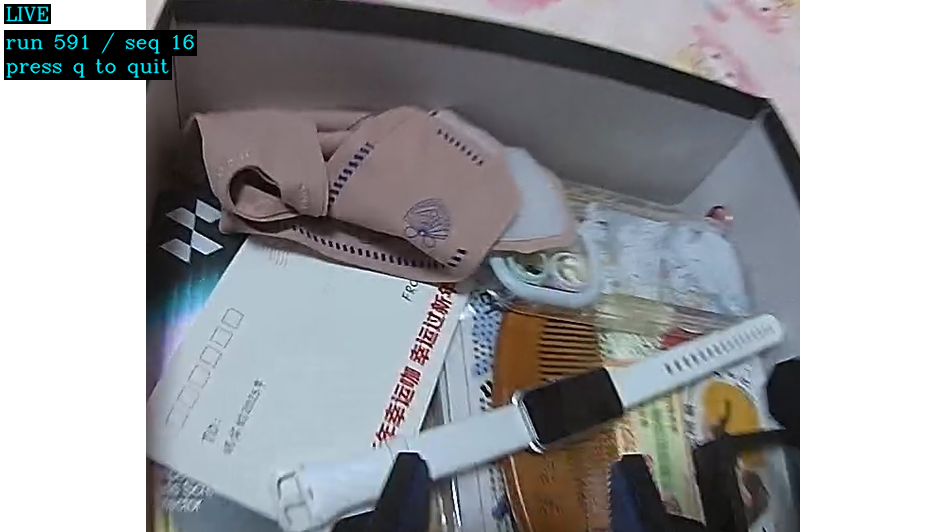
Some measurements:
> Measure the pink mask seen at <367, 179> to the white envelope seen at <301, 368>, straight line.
7.3 centimetres.
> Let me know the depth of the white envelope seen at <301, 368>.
19.4 centimetres.
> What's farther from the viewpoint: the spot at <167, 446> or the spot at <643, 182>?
The spot at <643, 182>.
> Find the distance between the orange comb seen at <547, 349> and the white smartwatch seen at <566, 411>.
2.9 centimetres.
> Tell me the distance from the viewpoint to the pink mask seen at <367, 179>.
21.4 centimetres.
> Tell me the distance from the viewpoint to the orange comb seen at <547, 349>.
22.8 centimetres.
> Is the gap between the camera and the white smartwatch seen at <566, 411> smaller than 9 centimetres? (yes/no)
No.
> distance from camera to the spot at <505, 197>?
23.7 centimetres.
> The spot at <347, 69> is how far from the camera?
23.2 centimetres.
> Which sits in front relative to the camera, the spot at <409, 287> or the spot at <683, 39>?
The spot at <409, 287>.
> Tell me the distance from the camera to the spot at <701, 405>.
24.2 centimetres.
